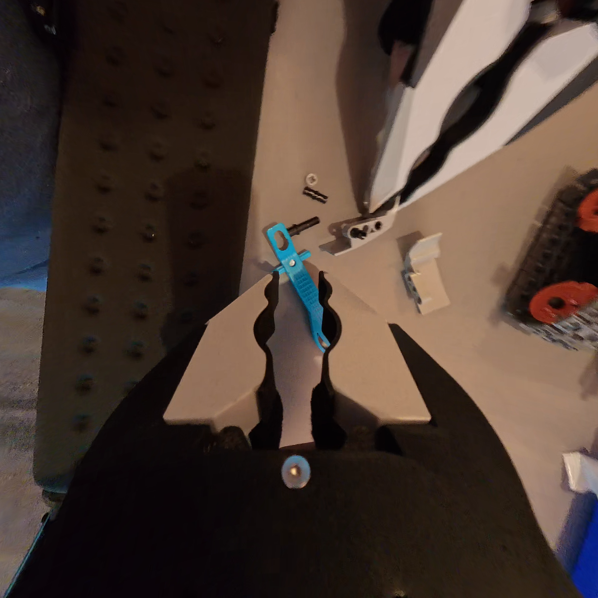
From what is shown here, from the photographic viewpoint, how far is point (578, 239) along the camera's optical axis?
0.189m

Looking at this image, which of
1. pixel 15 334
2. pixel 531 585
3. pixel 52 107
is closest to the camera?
pixel 531 585

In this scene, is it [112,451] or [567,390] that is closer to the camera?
[112,451]

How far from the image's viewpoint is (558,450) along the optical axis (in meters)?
0.212

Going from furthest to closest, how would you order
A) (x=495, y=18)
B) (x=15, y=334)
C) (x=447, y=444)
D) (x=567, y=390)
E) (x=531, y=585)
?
(x=15, y=334) > (x=567, y=390) > (x=495, y=18) > (x=447, y=444) > (x=531, y=585)

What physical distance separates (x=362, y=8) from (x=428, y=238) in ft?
0.512

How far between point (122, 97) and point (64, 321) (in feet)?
0.394

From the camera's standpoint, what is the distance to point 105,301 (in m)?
0.135

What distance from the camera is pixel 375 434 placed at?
63mm

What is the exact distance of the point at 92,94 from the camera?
0.416ft

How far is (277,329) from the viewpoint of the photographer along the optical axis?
17.1 centimetres

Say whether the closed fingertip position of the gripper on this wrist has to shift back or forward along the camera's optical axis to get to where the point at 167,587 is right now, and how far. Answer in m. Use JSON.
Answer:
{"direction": "back", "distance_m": 0.116}

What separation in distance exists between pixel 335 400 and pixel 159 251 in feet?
0.401

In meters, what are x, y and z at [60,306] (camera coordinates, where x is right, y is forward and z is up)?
(-0.126, 0.132, -0.004)

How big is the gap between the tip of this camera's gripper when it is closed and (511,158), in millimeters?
185

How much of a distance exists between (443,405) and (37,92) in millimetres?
201

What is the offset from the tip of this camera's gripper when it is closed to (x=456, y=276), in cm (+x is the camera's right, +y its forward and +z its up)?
(11.7, 3.5, 0.2)

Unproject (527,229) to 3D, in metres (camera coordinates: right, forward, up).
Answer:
(0.176, 0.193, 0.053)

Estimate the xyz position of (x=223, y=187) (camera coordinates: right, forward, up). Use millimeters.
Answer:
(-43, 141, 63)

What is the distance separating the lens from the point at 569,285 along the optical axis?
170mm

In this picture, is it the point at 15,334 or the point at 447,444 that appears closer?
the point at 447,444

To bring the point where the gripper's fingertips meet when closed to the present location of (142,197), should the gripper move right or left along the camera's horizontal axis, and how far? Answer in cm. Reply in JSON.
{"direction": "left", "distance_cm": 8.4}

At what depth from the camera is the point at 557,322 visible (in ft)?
0.511

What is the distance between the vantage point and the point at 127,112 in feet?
0.426

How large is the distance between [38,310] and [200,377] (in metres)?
1.481

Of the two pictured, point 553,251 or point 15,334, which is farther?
point 15,334

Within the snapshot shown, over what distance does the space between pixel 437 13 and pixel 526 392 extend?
25.0cm
